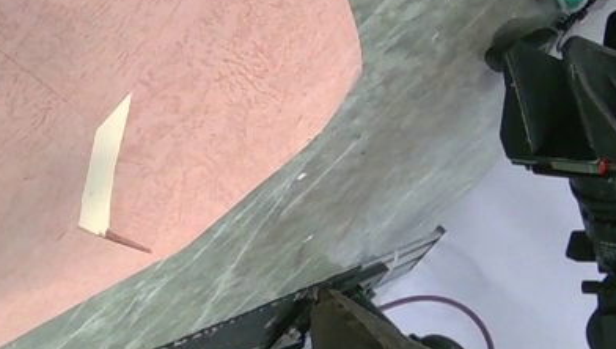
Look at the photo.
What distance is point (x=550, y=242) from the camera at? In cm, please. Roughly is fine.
Approx. 88 centimeters

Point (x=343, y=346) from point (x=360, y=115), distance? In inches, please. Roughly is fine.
Approx. 10 inches

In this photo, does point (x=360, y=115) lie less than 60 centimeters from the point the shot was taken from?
Yes

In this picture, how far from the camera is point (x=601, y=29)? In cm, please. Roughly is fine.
Approx. 65 centimeters

